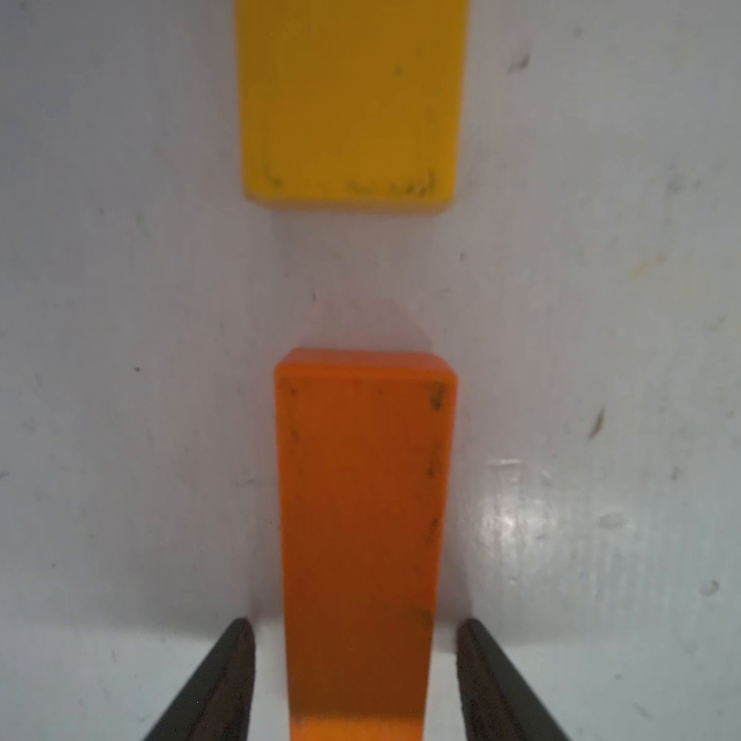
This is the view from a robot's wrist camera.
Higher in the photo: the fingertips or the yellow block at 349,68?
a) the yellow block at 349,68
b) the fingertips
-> a)
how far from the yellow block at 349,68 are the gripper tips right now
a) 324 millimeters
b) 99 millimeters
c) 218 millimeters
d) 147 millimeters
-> b)
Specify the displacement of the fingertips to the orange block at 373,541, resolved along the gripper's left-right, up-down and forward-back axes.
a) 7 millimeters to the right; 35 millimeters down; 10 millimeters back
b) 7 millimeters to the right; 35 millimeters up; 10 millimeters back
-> b)
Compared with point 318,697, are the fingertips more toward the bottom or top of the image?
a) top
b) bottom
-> a)
